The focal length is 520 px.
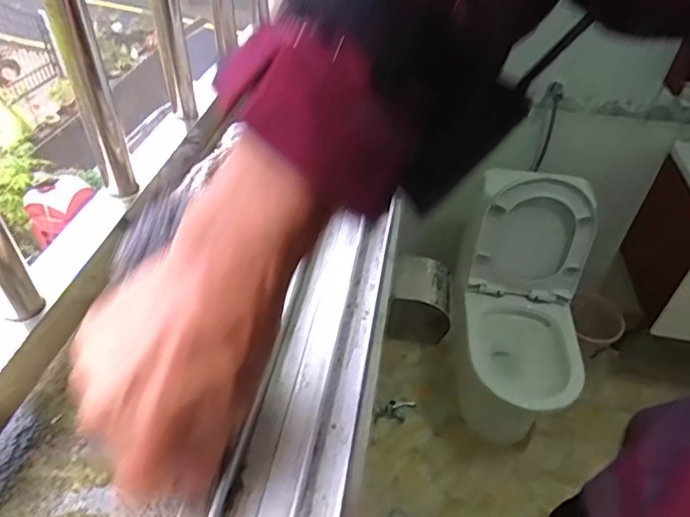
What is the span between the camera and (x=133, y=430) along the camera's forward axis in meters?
0.186

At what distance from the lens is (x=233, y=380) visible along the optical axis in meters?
0.196

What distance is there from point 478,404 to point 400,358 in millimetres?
390

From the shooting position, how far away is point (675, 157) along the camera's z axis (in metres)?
1.904

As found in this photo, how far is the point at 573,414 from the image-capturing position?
1917mm

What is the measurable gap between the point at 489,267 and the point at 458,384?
0.625m

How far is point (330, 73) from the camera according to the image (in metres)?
0.176

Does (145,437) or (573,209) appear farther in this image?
(573,209)

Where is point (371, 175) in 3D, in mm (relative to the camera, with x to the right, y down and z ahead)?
(10, -31, 194)

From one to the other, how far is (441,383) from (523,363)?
1.351 ft

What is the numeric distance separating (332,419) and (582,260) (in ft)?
5.267

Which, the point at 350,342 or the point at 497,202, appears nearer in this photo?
the point at 350,342

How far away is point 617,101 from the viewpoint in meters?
1.666

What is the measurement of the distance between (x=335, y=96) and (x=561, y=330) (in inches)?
72.54

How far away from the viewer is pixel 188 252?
0.201 metres

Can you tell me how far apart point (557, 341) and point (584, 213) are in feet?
1.587

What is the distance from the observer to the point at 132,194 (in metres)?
0.374

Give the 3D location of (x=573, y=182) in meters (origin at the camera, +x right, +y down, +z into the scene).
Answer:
(0.743, -0.246, 1.676)

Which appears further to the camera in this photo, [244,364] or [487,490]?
[487,490]

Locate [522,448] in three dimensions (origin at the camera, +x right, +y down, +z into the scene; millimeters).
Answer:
(667, 716, 1943)

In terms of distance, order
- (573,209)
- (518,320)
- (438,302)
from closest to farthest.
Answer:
(438,302) < (573,209) < (518,320)

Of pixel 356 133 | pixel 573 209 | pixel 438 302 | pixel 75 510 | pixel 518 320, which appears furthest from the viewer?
pixel 518 320

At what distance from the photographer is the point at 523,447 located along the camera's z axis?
1940 mm
